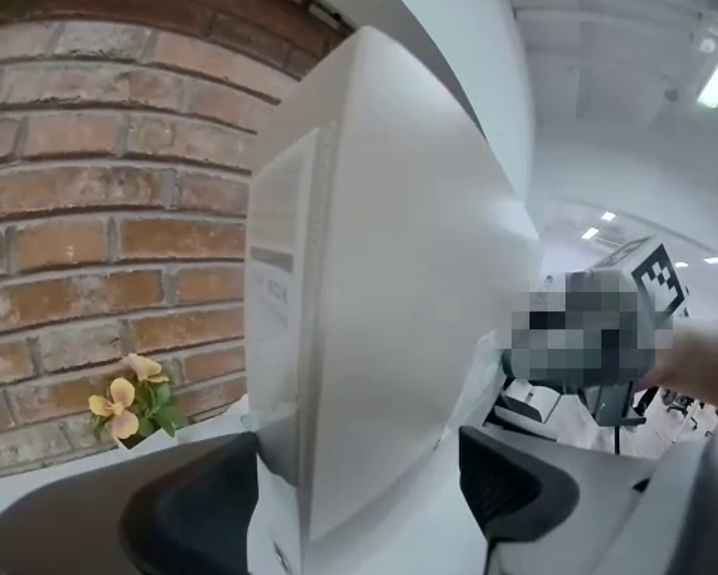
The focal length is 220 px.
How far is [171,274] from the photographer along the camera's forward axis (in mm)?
230

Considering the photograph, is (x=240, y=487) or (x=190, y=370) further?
(x=190, y=370)

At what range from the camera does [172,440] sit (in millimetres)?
193

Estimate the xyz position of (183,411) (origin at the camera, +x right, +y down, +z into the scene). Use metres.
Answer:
(-0.265, 0.175, 0.253)

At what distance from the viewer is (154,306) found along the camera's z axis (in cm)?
21.9

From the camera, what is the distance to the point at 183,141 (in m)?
0.207

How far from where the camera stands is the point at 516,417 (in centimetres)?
57.6

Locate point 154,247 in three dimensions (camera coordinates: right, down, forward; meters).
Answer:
(-0.234, -0.054, 0.211)

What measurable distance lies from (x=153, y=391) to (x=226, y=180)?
267 millimetres

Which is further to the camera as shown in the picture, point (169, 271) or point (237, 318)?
point (237, 318)

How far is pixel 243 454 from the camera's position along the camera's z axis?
0.059 meters

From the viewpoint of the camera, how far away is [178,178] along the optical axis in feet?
0.706

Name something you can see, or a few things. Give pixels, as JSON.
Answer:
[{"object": "box", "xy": [379, 313]}]

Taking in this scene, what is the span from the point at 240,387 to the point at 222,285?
0.174m

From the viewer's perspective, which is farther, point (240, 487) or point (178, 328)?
point (178, 328)

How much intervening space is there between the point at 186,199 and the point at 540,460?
0.352 meters

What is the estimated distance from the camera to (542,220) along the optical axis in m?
2.094

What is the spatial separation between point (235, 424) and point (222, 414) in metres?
0.066
